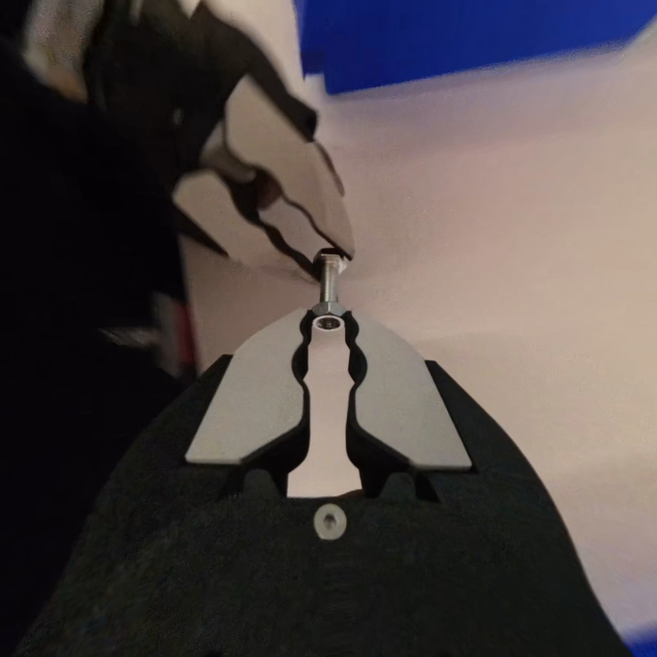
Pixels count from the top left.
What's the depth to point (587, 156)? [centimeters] 23.7 centimeters from the camera.
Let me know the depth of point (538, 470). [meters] Around 0.231 meters.
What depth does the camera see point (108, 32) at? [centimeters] 12.3 centimeters from the camera.
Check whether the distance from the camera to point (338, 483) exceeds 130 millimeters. yes
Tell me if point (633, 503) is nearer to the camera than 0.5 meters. yes
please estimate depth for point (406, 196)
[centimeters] The depth is 25.1 centimeters.
